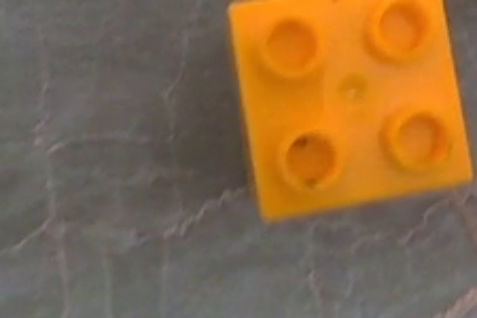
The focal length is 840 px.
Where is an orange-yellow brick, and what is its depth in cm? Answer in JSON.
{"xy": [350, 104], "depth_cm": 12.0}
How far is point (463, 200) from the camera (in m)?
0.162
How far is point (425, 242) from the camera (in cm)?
16.0
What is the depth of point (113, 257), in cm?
15.1
